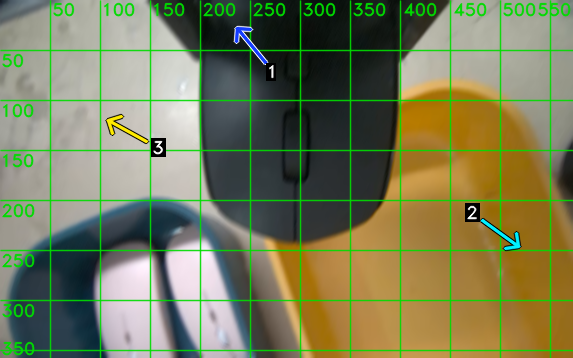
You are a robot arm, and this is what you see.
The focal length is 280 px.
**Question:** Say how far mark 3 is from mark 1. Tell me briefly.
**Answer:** A string stretched from mark 3 to mark 1 would measure 24 centimetres.

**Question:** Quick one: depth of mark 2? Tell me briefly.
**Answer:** Measured from the camera, mark 2 is 18 centimetres away.

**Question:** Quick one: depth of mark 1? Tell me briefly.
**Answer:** The distance between the lens and mark 1 is 8 centimetres.

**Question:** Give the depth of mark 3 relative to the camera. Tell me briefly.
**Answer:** The depth of mark 3 is 27 centimetres.

